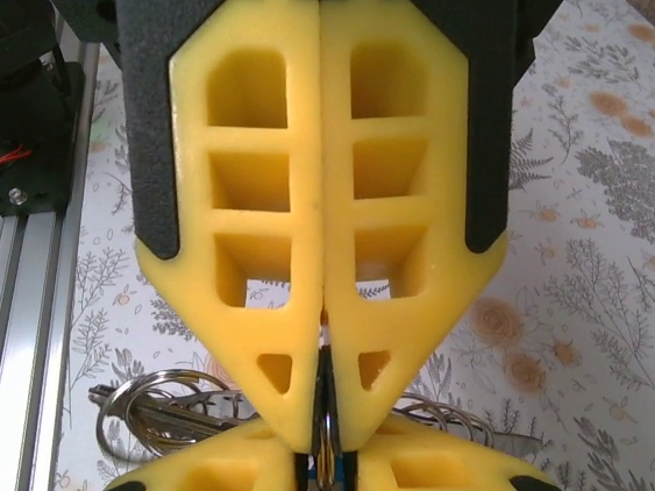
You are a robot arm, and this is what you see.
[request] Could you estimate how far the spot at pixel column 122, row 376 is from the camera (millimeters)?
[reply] 302mm
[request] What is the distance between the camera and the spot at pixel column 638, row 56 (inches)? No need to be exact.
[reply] 22in
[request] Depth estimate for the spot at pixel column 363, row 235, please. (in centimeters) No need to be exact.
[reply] 6cm
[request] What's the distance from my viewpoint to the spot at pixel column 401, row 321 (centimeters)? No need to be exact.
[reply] 6cm
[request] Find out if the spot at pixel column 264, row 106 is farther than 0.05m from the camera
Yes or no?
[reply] Yes
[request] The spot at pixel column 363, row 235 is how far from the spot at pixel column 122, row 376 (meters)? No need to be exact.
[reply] 0.29m
